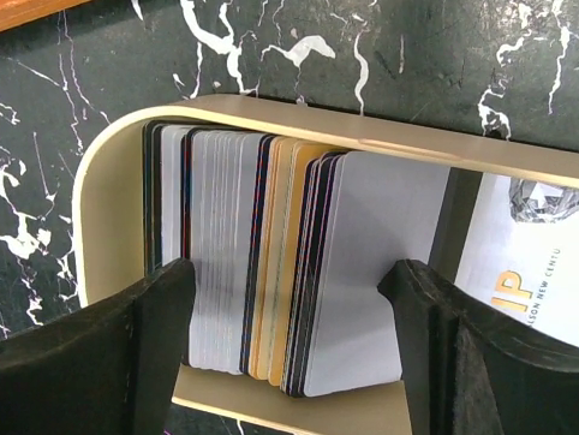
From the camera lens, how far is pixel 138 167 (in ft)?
0.503

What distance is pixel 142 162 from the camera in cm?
15.1

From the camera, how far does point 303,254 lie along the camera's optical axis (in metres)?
0.142

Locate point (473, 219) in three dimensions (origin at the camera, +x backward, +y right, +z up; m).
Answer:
(-0.143, 0.057, -0.001)

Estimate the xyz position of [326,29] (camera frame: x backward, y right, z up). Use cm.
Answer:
(-15.0, 1.2, 6.0)

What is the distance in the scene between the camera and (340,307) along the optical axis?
0.147 metres

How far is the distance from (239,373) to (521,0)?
0.481 feet

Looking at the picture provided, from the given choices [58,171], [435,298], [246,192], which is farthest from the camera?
[58,171]

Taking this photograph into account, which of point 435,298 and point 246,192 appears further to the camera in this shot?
point 246,192

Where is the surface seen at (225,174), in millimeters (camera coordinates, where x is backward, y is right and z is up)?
(-138, -18, 12)

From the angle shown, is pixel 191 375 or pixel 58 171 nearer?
pixel 191 375

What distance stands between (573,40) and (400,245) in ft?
0.261

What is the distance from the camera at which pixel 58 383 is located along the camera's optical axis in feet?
0.222

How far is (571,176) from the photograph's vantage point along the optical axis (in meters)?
0.117

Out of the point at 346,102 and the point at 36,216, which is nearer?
the point at 346,102

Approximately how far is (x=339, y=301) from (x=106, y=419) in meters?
0.079

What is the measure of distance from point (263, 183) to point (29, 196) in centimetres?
12.2

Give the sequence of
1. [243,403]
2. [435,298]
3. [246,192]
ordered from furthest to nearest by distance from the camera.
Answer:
1. [243,403]
2. [246,192]
3. [435,298]

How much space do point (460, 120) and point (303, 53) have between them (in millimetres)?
56

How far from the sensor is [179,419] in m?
0.230

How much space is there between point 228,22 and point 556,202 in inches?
4.67

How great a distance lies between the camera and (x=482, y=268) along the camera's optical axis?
0.149 metres

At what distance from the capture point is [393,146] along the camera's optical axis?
0.124 m
